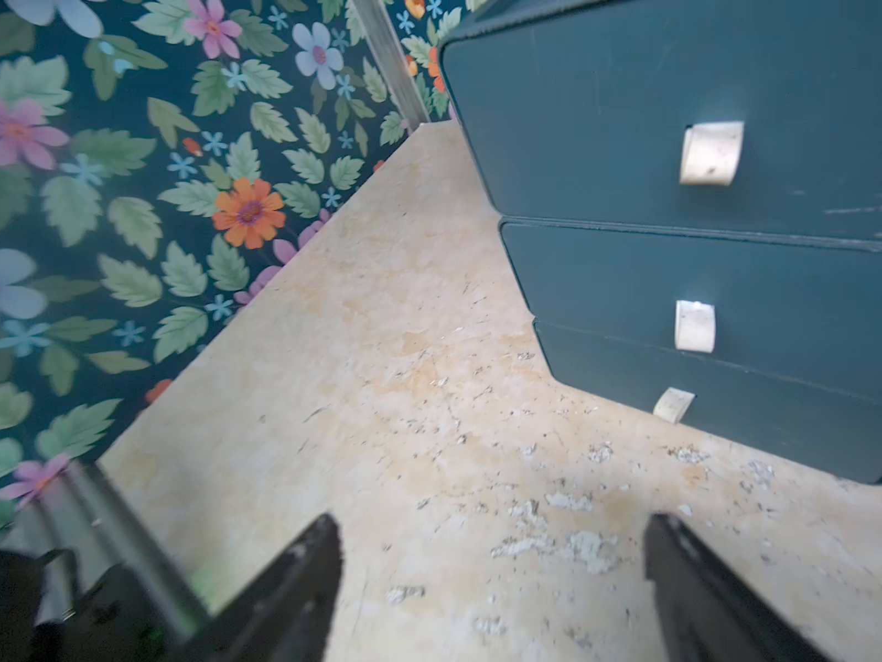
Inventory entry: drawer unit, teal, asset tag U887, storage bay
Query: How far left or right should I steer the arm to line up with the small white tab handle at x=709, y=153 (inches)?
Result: 2.5 inches right, approximately.
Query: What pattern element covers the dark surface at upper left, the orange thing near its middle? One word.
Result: Flower
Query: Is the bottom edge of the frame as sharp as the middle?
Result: No, the bottom edge is blurrier.
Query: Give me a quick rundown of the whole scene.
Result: A dark teal drawer-like unit with three pale pull tabs sits at right on a worn, cream-colored surface with chipped patches. A dark floral-patterned panel runs along the left, with a metallic strip near the top. Blurry dark gripper fingers show at the bottom.
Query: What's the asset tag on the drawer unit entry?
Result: U887
